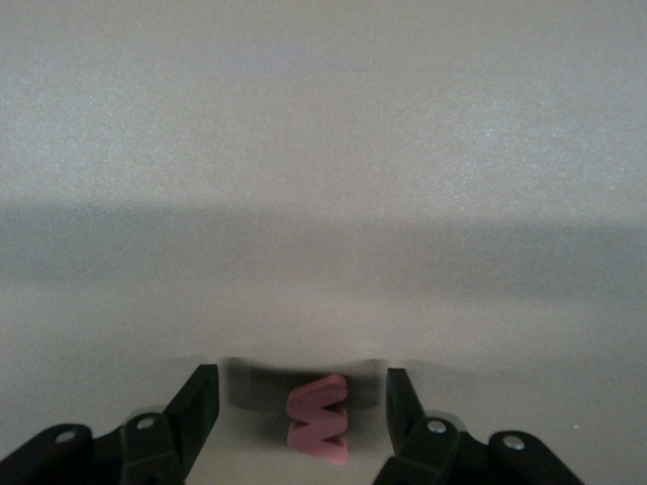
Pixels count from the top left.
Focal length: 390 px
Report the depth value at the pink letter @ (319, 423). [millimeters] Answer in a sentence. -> Its depth is about 152 mm.
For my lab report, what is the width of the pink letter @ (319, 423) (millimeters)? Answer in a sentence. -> My estimate is 21 mm.
